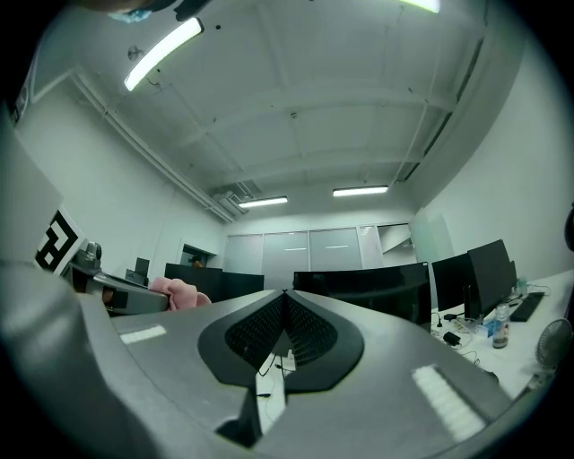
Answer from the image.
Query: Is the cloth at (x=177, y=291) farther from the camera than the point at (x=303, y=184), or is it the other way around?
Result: The point at (x=303, y=184)
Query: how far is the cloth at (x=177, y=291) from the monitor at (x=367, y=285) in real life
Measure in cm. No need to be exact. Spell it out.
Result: Fifty-nine centimetres
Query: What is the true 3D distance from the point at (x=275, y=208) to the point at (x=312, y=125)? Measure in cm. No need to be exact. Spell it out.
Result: Two hundred twenty-two centimetres
